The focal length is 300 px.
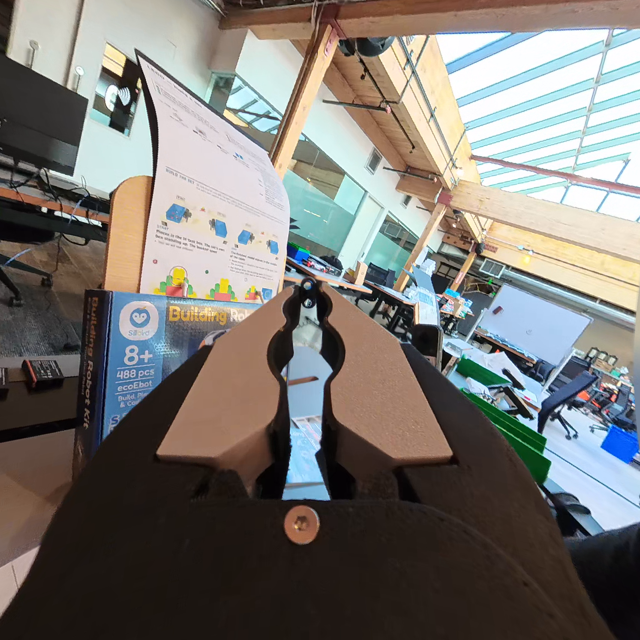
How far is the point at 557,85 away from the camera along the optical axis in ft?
14.985

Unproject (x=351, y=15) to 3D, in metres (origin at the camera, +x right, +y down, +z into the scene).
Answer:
(0.281, -2.715, 2.642)

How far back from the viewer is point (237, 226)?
1.705ft

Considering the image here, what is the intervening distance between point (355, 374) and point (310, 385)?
0.759 m

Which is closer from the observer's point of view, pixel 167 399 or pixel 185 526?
pixel 185 526

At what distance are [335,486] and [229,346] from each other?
41.0cm

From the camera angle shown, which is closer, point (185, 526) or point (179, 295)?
point (185, 526)

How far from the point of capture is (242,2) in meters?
3.399

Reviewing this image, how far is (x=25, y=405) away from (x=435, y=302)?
167.0cm

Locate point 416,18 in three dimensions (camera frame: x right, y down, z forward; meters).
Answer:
(0.754, -2.374, 2.345)

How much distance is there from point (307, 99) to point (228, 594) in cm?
374.9

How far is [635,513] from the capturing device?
3003 mm

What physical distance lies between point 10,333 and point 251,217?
5.728 ft

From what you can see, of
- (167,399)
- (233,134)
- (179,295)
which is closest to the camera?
(167,399)

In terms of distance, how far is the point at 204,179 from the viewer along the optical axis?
45.4cm

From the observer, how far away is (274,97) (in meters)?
4.082

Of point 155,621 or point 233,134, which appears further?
point 233,134

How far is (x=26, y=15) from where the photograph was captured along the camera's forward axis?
2651 millimetres

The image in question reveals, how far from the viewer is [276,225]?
59.6cm

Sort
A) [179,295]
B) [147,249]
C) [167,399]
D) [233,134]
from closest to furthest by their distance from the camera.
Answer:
[167,399] < [147,249] < [179,295] < [233,134]

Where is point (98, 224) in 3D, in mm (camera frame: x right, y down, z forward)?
(-1093, -474, 1447)

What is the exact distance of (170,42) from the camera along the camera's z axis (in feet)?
11.433

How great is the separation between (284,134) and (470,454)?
358.9 centimetres
